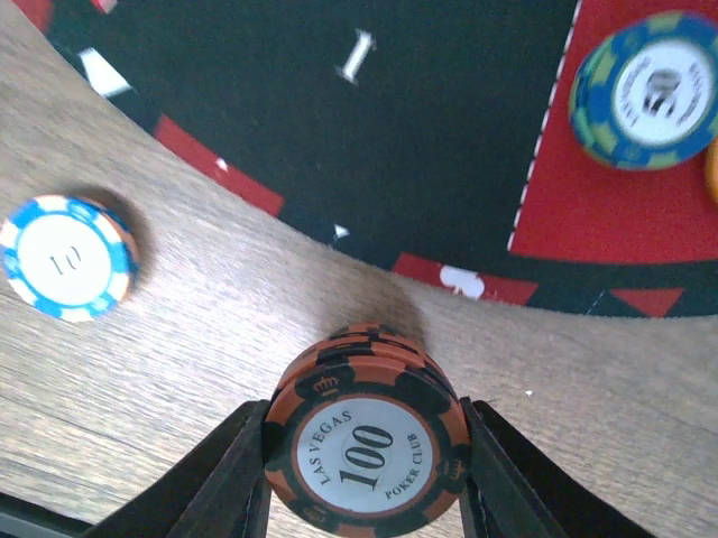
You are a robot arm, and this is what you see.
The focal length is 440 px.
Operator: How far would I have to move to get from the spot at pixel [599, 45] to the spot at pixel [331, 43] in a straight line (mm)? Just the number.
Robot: 77
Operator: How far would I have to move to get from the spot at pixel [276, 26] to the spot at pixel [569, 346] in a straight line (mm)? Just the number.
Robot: 140
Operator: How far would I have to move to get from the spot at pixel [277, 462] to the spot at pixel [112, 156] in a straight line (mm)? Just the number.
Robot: 111
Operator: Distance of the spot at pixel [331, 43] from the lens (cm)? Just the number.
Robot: 12.8
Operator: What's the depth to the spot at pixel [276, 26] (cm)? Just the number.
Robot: 12.7
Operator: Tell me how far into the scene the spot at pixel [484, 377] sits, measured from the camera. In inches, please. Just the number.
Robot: 6.1
